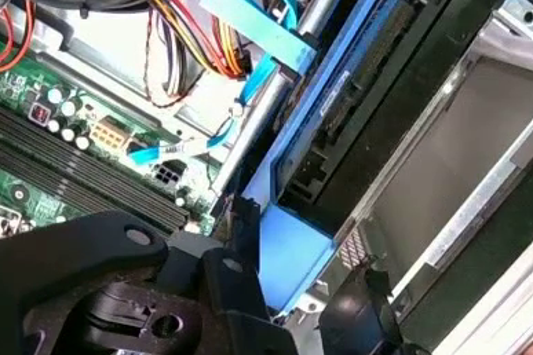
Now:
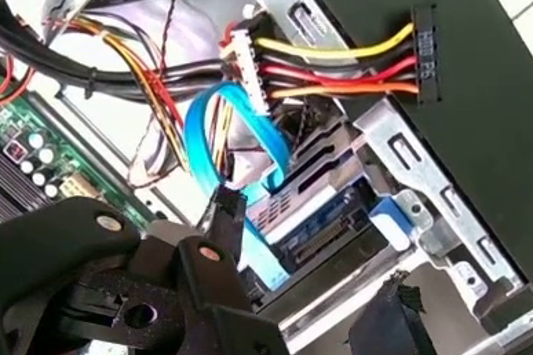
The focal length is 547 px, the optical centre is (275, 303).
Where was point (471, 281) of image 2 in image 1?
[529, 18]
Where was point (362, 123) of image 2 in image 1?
out of view
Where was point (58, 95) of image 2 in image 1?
[63, 48]
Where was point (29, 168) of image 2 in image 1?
[56, 126]
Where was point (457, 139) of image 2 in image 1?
out of view
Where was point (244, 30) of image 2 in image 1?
out of view
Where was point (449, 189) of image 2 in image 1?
out of view
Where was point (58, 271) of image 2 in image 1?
on the gripper
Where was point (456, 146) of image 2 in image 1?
out of view
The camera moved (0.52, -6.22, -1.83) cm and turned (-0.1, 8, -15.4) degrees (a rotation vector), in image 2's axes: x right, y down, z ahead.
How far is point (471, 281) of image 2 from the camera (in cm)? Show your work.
Match in image 1: (529, 18)
Lens distortion: small
With the camera's turn undone = (529, 18) rotated by (0.1, -8, 15.4) degrees = (503, 97)
Shift in y = 97 - 281 = -184 px
Pixels from centre = 97 - 303 = -206 px
Depth = (focal length × move down - pixels from centre × move ahead) / shift = (547 × (-6.22) - (-206) × (-1.83)) / (-184) = (-3402.34 - 376.98) / (-184) = -3779.32 / (-184) = 20.5 cm
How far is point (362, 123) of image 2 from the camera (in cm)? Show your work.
Match in image 1: out of view, so can't triangulate
Depth by eye ≈ 16.7 cm
